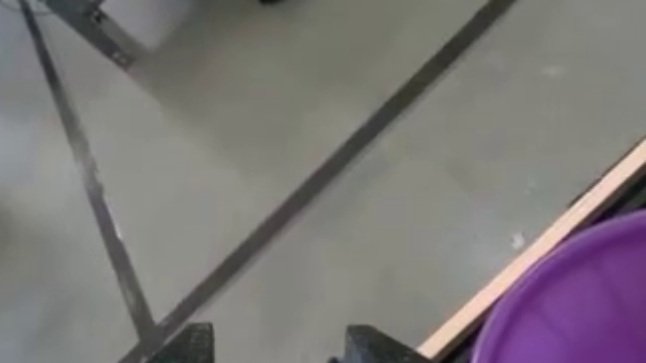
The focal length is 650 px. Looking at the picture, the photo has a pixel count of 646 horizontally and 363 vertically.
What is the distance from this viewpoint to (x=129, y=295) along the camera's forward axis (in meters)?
2.04

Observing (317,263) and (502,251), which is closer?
(502,251)

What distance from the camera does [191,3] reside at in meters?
2.81

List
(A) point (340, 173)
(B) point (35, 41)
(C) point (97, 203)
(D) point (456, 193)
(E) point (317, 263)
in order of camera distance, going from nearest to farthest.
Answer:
(D) point (456, 193) → (E) point (317, 263) → (A) point (340, 173) → (C) point (97, 203) → (B) point (35, 41)

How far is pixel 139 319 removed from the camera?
1960mm

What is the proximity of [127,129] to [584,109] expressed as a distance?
1722 millimetres

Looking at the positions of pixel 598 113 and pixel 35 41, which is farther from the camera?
pixel 35 41

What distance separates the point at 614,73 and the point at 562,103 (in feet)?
0.37

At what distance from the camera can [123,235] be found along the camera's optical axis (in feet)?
7.34

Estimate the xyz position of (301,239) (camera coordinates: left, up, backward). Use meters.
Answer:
(0.063, -0.159, -1.766)

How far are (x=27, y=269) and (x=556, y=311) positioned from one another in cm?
254.3

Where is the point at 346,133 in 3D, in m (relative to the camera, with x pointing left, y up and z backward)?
(-0.056, 0.132, -1.889)

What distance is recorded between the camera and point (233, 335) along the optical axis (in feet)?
5.63

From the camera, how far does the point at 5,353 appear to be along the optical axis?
227.7cm

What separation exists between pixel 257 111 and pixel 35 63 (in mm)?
1971

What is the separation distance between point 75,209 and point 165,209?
0.57 meters

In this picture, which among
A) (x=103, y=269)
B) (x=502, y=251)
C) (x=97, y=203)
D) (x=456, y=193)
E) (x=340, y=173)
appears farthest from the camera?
(x=97, y=203)

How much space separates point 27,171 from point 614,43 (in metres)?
2.44

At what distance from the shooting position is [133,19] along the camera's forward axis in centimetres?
304.6

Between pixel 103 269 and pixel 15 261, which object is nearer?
pixel 103 269

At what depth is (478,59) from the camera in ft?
5.77

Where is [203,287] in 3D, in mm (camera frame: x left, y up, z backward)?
(355, -314, -1881)

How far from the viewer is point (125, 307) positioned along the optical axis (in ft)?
6.65
